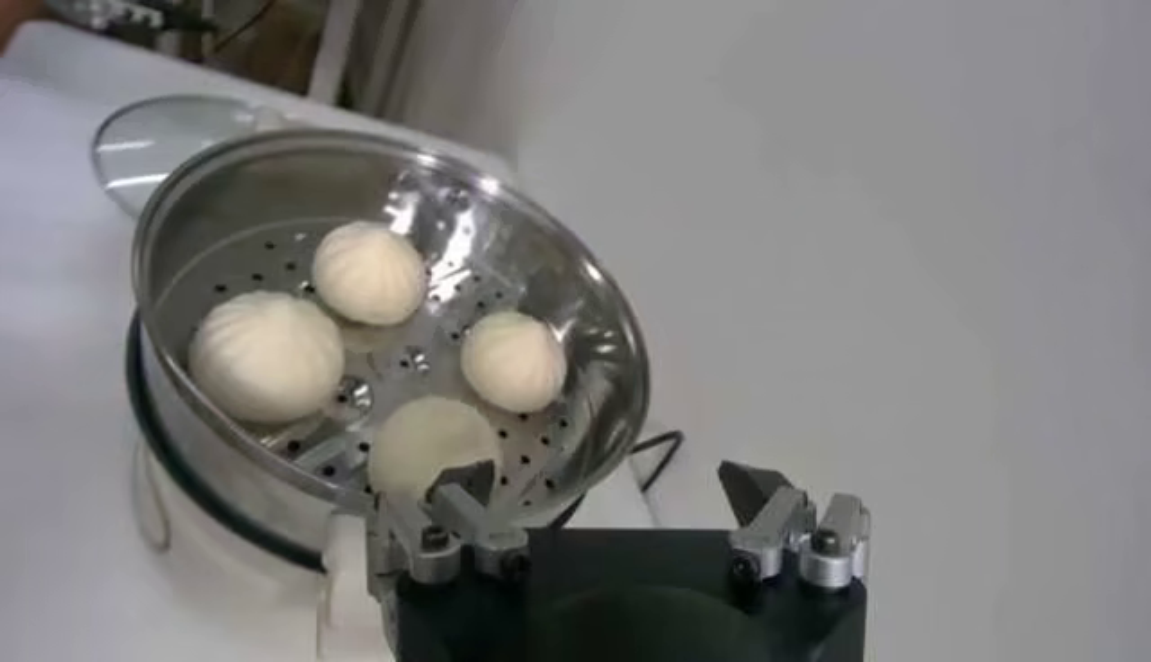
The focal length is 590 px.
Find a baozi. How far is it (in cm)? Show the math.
Location: (369, 272)
Endpoints: (320, 245), (419, 304)
Apparent size = √((419 - 320)² + (304 - 245)²) = 115 px
Real size ≈ 7.4 cm
Depth = focal length · real size / apparent size = 590 · 7.4 / 115 = 38.0 cm
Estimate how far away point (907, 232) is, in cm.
40.6
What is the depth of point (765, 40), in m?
0.54
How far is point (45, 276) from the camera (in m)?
0.47
